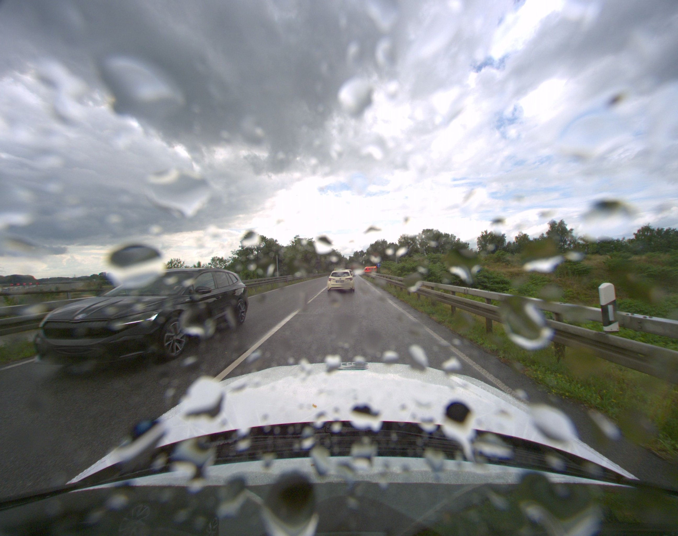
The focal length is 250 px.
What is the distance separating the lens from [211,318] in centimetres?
560

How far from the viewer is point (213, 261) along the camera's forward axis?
197 feet

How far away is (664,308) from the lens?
31.3 metres

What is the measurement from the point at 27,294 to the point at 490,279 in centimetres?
3527

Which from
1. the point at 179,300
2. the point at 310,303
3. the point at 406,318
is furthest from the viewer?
the point at 310,303

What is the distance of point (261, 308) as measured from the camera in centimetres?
989

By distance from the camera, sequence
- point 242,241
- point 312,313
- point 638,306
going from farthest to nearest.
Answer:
point 242,241 > point 638,306 > point 312,313

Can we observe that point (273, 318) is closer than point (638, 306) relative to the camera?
Yes

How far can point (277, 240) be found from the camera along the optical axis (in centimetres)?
7986

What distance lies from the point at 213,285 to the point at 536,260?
74.1m

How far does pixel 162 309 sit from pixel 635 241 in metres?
120

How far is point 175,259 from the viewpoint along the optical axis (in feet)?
200

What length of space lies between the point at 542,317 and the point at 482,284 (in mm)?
29118

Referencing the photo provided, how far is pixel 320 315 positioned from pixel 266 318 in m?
1.69

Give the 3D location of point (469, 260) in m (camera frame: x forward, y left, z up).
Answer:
(57.86, -28.69, 1.48)

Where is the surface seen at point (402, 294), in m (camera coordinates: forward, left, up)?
(13.68, -3.19, -1.48)

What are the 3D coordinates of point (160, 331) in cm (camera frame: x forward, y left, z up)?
(493, 355, -125)

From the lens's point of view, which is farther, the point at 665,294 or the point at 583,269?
the point at 583,269

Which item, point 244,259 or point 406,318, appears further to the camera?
point 244,259

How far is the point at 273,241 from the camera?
68.8 m

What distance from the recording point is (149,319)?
4793 mm

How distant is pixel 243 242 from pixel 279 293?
52599 millimetres

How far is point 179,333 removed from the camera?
4.87m
